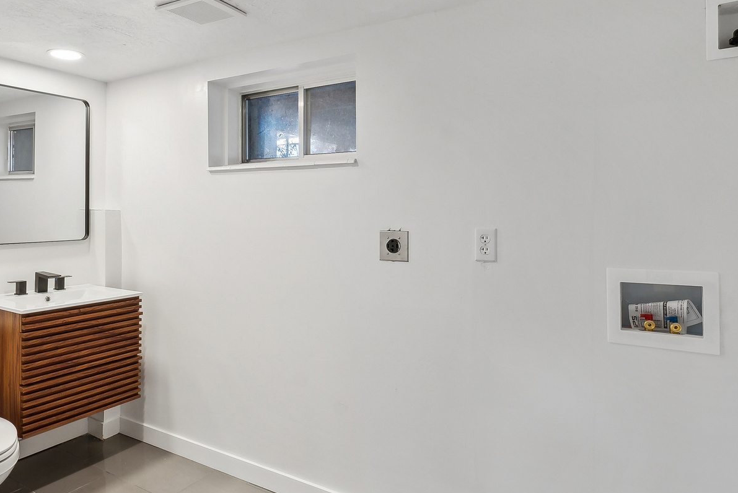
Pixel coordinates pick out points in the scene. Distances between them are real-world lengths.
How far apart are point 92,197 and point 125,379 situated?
111 cm

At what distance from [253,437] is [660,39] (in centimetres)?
237

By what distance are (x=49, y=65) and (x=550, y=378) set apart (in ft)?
9.37

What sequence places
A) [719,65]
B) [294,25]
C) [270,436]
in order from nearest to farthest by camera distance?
[719,65]
[294,25]
[270,436]

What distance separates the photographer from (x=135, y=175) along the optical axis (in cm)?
301

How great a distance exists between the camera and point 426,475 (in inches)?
90.9

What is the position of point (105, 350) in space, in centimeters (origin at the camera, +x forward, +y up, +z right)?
(269, -54, -139)

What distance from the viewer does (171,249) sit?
292 cm

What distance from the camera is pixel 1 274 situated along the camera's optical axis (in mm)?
2615

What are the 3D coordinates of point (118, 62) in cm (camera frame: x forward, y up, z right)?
(266, 98, -134)

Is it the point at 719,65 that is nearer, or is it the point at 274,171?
the point at 719,65

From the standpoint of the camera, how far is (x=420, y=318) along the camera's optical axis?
2.27 m

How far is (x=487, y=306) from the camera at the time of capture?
214 cm

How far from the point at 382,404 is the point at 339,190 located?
0.93m

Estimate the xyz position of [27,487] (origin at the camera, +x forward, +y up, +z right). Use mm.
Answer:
(2469, -1168, -1657)

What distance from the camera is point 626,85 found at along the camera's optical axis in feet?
6.23

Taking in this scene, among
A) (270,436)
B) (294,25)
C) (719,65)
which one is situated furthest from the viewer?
(270,436)

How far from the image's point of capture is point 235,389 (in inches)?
108

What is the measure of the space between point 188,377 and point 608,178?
223cm

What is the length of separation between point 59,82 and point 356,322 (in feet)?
7.11

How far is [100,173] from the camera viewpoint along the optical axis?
10.1ft

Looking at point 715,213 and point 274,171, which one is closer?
point 715,213

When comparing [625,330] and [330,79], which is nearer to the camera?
[625,330]
